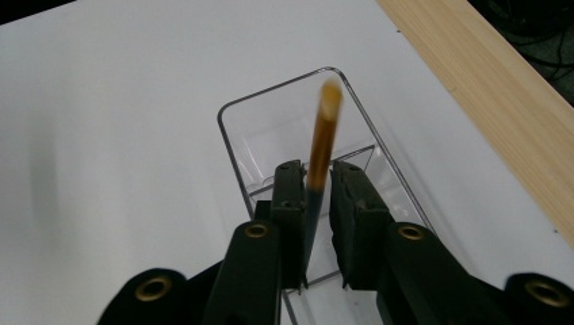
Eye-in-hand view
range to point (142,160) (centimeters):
24.6
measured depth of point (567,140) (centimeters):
25.2
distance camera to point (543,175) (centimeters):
24.3
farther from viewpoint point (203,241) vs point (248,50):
point (248,50)
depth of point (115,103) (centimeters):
27.1
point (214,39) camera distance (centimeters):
29.0
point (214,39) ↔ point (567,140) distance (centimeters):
33.2
